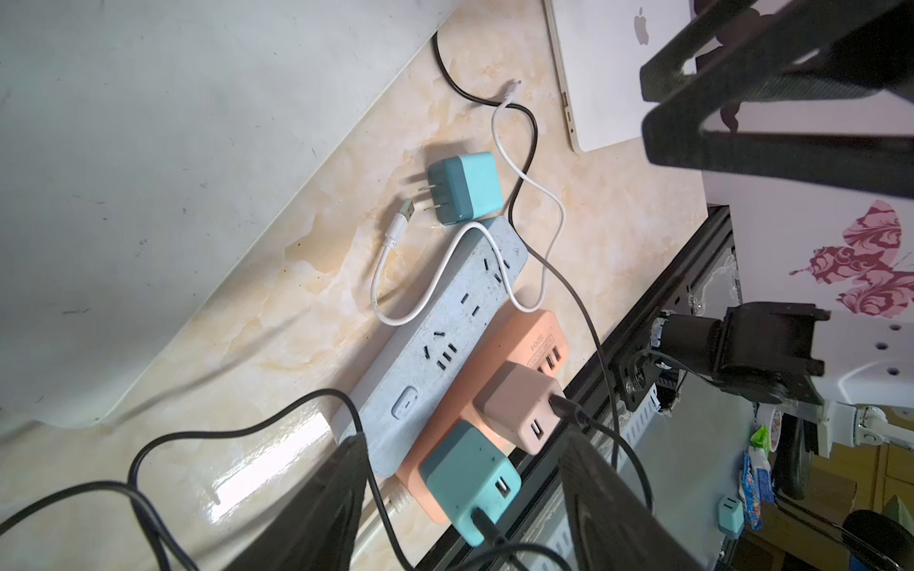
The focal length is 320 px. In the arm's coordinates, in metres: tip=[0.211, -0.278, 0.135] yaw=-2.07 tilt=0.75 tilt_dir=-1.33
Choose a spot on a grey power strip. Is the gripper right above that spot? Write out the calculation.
Grey power strip: pixel (398, 393)
Where the gripper would land: (344, 366)
Gap right in the picture ≈ 0.024 m
Gap up in the picture ≈ -0.013 m
Picture right, in the arm's axes = (cos(yaw), sin(yaw)) = (cos(-2.07), sin(-2.07)) = (-0.479, -0.878)
Picture up, in the arm's axes = (-sin(yaw), cos(yaw)) = (0.878, -0.479)
Move = gap right × picture right + gap up × picture up = 0.024 × (-0.479, -0.878) + (-0.013) × (0.878, -0.479) = (-0.023, -0.015) m
Goal = tip + move = (0.211, -0.278) + (-0.023, -0.015) = (0.188, -0.293) m
Distance to move = √((-0.023)² + (-0.015)²) = 0.027 m
Lined up (within 0.02 m)? 0.027 ≥ 0.02, so no
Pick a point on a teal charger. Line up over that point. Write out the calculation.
Teal charger: pixel (471, 478)
Where the gripper would land: (344, 366)
Gap right in the picture ≈ 0.047 m
Gap up in the picture ≈ -0.049 m
Picture right, in the arm's axes = (cos(yaw), sin(yaw)) = (cos(-2.07), sin(-2.07)) = (-0.479, -0.878)
Picture up, in the arm's axes = (-sin(yaw), cos(yaw)) = (0.878, -0.479)
Move = gap right × picture right + gap up × picture up = 0.047 × (-0.479, -0.878) + (-0.049) × (0.878, -0.479) = (-0.066, -0.018) m
Goal = tip + move = (0.211, -0.278) + (-0.066, -0.018) = (0.145, -0.296) m
Distance to move = √((-0.066)² + (-0.018)²) = 0.068 m
Lined up to begin with (within 0.02 m)? 0.068 ≥ 0.02, so no
